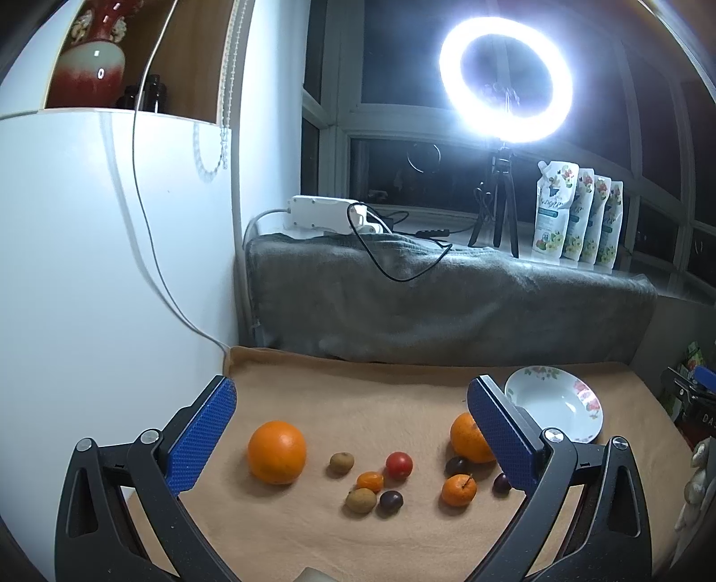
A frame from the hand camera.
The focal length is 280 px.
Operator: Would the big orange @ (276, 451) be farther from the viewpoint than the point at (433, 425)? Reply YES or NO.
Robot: NO
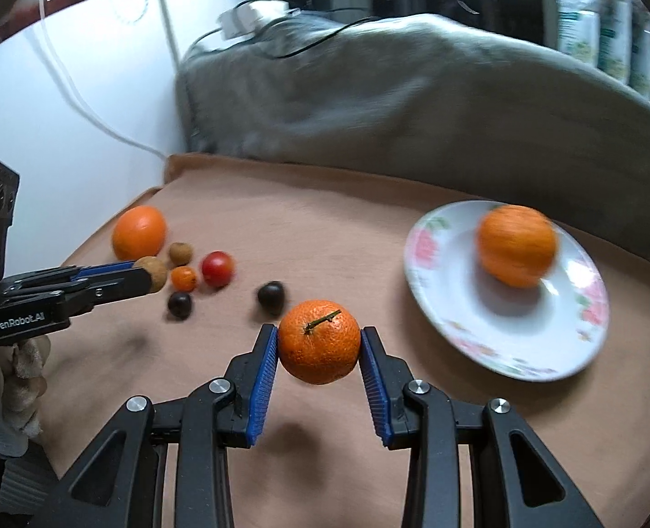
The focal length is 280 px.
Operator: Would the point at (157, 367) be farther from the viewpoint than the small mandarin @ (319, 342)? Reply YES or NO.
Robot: YES
